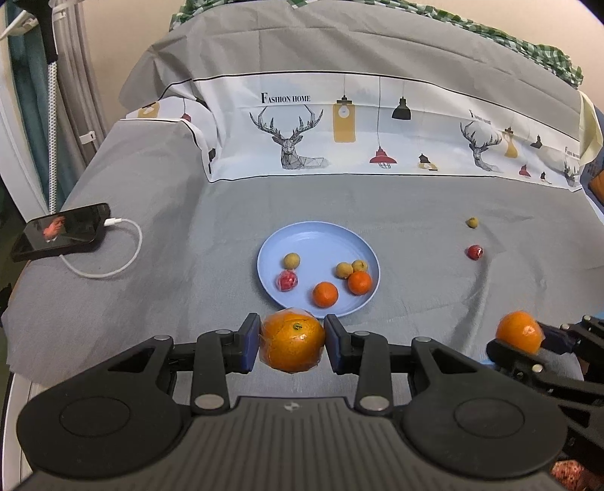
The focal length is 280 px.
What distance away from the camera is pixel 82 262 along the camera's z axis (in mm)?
262

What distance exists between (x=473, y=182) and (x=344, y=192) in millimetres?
427

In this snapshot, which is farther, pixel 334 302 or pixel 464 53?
pixel 464 53

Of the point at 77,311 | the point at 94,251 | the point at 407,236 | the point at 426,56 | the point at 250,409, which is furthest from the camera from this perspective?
the point at 426,56

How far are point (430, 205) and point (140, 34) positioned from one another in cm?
104.5

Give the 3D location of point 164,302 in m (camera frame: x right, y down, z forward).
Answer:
(-0.177, 0.067, 0.350)

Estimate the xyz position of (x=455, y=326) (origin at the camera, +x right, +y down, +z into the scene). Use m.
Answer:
(0.266, 0.122, 0.401)

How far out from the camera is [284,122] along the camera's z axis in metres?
0.699

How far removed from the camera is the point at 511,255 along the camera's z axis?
19.76 inches

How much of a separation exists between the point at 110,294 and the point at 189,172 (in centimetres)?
31.0

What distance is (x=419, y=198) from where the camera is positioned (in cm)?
63.2

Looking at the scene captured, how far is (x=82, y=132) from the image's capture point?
64.9 cm

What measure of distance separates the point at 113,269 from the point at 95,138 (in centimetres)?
68.0

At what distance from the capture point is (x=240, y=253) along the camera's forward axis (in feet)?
1.629

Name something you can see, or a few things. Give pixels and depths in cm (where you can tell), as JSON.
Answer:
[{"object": "white charging cable", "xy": [139, 241]}, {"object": "small yellow fruit", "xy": [472, 222], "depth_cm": 56.8}, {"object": "loose red fruit", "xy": [474, 252], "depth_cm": 50.2}, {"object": "phone", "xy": [62, 231], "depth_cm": 27.0}, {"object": "blue plate", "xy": [313, 236], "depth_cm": 52.0}]

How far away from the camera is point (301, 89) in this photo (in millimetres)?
656

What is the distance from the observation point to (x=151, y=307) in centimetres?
32.2

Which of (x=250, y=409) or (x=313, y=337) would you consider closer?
(x=250, y=409)
